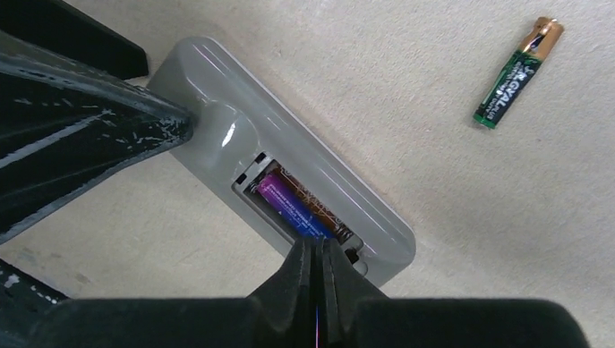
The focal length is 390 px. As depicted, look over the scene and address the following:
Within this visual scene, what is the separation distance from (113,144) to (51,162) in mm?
17

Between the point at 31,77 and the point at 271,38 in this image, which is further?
the point at 271,38

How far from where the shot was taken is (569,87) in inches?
5.63

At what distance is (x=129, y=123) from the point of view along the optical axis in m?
0.123

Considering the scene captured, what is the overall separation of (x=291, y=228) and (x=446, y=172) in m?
0.070

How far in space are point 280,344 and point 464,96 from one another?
136 millimetres

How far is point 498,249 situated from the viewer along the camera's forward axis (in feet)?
0.554

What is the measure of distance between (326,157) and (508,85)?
0.241 feet

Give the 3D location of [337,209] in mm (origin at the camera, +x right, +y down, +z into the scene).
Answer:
(12, 14, 157)

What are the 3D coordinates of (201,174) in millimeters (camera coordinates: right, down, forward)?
(-44, 0, 163)

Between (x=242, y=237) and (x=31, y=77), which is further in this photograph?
(x=242, y=237)

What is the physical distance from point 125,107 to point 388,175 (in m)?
0.105

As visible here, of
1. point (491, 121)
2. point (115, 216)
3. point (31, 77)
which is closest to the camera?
point (31, 77)

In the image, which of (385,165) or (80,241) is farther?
(80,241)

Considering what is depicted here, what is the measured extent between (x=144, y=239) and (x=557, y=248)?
0.200 meters

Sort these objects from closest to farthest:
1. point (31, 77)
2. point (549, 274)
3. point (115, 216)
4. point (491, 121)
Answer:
point (31, 77), point (491, 121), point (549, 274), point (115, 216)

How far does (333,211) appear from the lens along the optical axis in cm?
15.8

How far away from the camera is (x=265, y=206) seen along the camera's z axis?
16.4cm

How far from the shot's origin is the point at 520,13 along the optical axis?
0.139 metres

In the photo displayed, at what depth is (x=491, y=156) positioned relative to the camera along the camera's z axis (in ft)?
0.516

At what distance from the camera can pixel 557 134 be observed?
14.9 centimetres

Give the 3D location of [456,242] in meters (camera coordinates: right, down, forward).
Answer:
(0.067, 0.031, 0.172)

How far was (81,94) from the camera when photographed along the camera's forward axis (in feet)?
0.349
